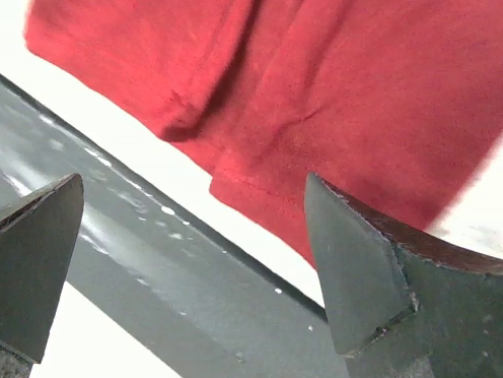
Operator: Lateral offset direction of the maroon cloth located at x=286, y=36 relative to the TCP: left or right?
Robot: right
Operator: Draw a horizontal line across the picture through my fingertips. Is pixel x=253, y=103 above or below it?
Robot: above
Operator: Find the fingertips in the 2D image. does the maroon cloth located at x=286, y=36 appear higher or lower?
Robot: higher
